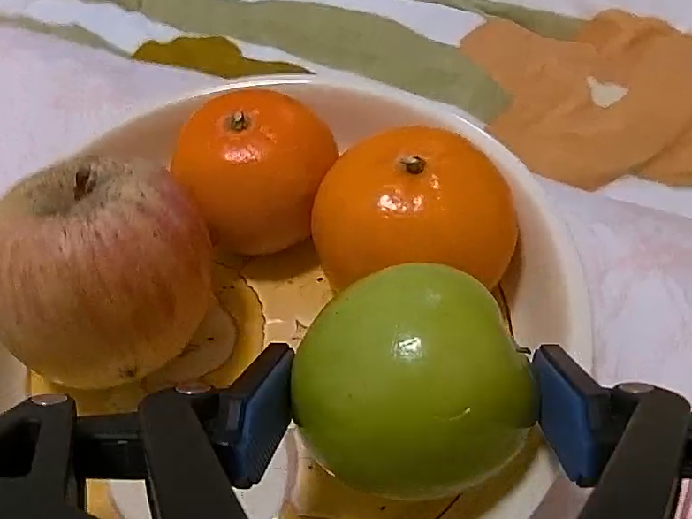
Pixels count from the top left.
### How wide is the green apple at (411, 381), so I know how far to open the claw?
1.7 inches

